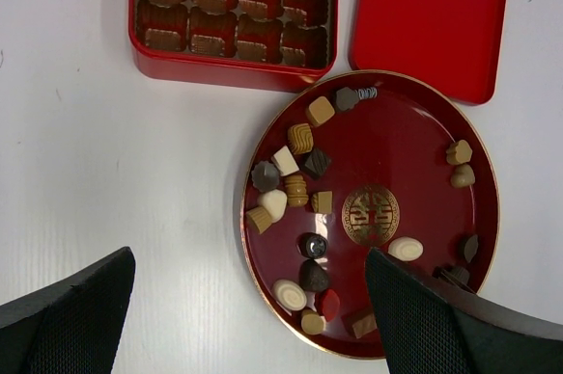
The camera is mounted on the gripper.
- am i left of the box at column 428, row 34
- yes
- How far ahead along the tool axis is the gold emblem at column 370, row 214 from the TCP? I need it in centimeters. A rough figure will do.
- 18 cm
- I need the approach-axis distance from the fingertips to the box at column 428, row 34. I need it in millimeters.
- 354 mm
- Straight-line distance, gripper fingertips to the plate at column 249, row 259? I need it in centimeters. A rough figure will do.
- 21 cm
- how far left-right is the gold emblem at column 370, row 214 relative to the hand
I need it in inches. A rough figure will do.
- right: 5 in
